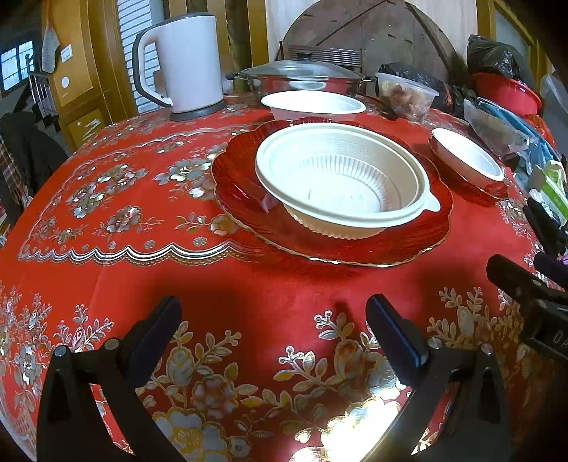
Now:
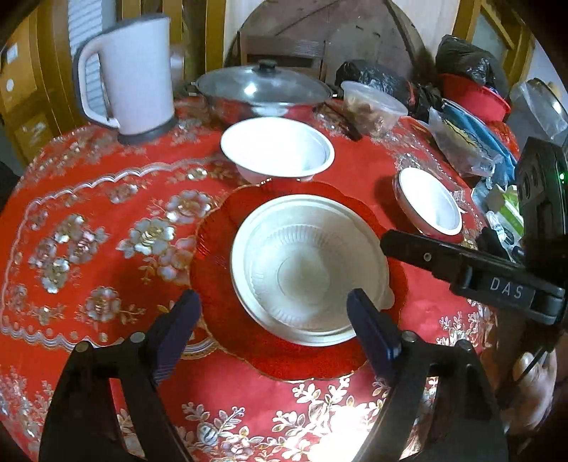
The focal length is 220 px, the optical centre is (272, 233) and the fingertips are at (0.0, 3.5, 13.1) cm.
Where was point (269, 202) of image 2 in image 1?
[301, 125]
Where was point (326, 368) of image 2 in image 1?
[365, 255]
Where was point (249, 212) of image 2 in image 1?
[280, 129]
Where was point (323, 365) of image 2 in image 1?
[363, 253]
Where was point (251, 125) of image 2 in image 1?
[290, 93]
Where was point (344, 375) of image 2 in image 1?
[386, 263]
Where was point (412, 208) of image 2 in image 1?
[449, 152]
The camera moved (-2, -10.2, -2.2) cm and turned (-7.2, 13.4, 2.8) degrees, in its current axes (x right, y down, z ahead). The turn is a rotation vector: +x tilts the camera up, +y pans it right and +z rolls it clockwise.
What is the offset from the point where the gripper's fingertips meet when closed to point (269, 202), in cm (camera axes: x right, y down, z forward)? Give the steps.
Same point in image 1: (301, 125)
Lens distortion: too large to triangulate
Depth by eye ≈ 20.3 cm
Right of the camera = (x - centre x) * depth / focal length = (269 - 272) * 20.3 / 220 = -0.3 cm
Down from the camera = (y - centre y) * depth / focal length = (202 - 233) * 20.3 / 220 = -2.9 cm
From the fingertips = (right, down, depth) - fingertips = (-0.3, -2.9, 20.3) - (0.0, 3.5, 13.1) = (-0.3, -6.4, 7.2) cm
Is that point where the fingertips would close? no
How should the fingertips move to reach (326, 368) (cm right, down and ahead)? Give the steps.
Same point in image 1: (365, 255)
Lens distortion: too large to triangulate
Depth by eye ≈ 13.1 cm
Right of the camera ≈ 3.8 cm
Down from the camera ≈ 9.6 cm
From the fingertips = (right, down, depth) - fingertips = (3.8, 9.6, 13.1) - (0.0, 3.5, 13.1) = (3.8, 6.1, 0.0) cm
Is that point where the fingertips would close? no
